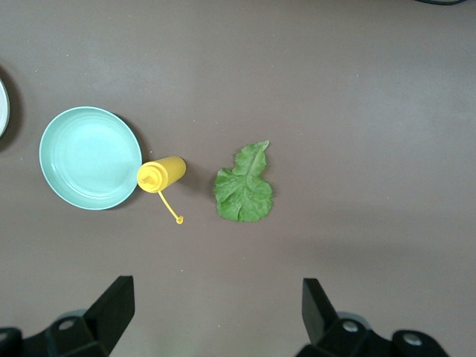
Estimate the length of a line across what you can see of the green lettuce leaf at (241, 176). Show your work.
Physical size ≈ 14.2 cm
Edge pixels: (240, 151), (245, 221)
Size in pixels = √((245 − 240)² + (221 − 151)²) = 70 px
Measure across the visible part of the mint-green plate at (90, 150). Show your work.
Physical size ≈ 19.9 cm
Edge pixels: (78, 207), (101, 108)
Size in pixels = √((101 − 78)² + (207 − 108)²) = 102 px
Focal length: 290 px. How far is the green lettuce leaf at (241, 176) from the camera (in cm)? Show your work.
Distance = focal length × physical size / size in pixels = 290 × 14.2 / 70 = 58.8 cm
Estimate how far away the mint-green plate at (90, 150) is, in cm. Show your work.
Distance = focal length × physical size / size in pixels = 290 × 19.9 / 102 = 56.6 cm
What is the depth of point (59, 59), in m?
0.54
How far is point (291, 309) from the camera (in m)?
0.62
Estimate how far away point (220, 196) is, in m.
0.57
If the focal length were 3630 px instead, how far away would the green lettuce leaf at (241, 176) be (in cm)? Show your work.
Distance = focal length × physical size / size in pixels = 3630 × 14.2 / 70 = 736.4 cm
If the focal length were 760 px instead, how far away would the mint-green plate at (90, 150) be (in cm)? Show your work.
Distance = focal length × physical size / size in pixels = 760 × 19.9 / 102 = 148.3 cm
